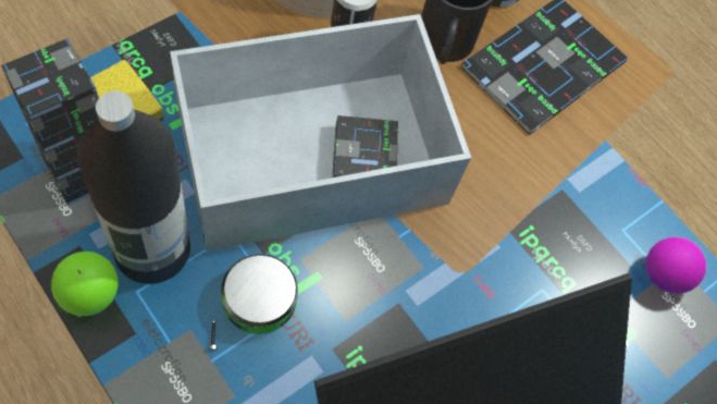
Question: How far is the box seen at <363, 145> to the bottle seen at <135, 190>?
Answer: 0.354 meters.

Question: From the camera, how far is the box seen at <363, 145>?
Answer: 1.046 meters.

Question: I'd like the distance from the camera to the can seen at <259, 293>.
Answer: 0.945 meters.

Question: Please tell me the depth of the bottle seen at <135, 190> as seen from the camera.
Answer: 0.763 meters.

